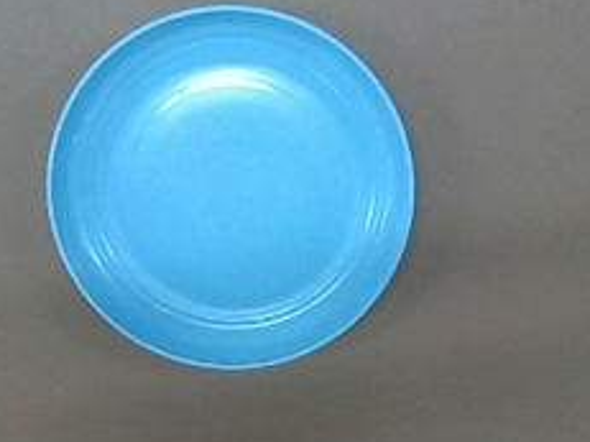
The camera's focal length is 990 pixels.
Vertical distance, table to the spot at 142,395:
0 millimetres
